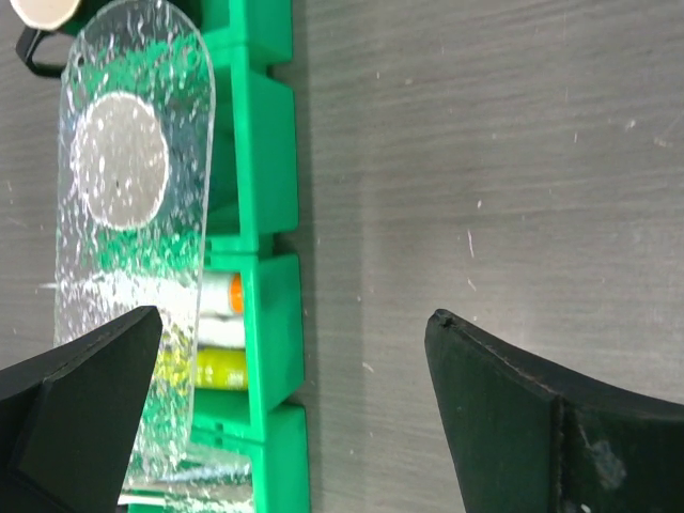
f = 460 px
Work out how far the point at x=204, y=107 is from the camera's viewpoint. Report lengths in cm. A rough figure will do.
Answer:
Roughly 24 cm.
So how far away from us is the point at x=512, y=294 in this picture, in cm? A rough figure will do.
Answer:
30 cm, roughly.
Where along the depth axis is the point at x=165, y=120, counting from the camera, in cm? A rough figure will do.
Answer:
25 cm or so.
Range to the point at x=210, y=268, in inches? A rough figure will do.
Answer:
11 in, roughly.
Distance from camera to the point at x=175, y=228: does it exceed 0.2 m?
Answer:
Yes
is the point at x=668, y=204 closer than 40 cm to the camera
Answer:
Yes
